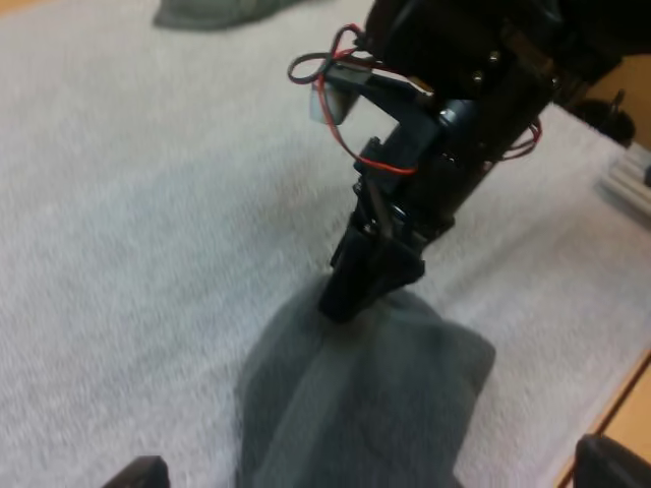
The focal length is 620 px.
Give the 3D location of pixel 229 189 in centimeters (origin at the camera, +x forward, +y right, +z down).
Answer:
(52.2, -9.2, -5.5)

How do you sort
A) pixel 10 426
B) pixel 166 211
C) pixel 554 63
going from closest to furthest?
pixel 554 63
pixel 10 426
pixel 166 211

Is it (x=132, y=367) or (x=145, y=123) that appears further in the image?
(x=145, y=123)

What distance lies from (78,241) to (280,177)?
169 mm

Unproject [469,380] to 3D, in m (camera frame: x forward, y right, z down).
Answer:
(0.450, 0.095, 0.091)

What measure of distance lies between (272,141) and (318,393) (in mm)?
240

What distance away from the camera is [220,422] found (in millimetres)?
414

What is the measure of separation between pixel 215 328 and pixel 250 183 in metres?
0.139

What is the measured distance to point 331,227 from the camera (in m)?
0.512

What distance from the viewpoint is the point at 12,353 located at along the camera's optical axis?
424mm

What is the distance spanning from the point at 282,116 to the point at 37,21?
0.863ft

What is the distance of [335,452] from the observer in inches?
16.05

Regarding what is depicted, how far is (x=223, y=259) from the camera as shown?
0.484 m

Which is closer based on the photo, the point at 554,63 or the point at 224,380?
the point at 554,63

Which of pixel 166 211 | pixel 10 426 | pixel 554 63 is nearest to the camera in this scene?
pixel 554 63

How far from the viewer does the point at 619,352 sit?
0.477 m

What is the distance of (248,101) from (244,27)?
105 mm

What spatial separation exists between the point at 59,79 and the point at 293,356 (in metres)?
0.345

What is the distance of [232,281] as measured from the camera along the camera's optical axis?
474 millimetres

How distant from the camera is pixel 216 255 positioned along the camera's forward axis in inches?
19.08

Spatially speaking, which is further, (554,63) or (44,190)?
(44,190)

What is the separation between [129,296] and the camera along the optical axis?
1.500ft

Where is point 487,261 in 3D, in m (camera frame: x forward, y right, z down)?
(0.510, 0.123, 0.006)
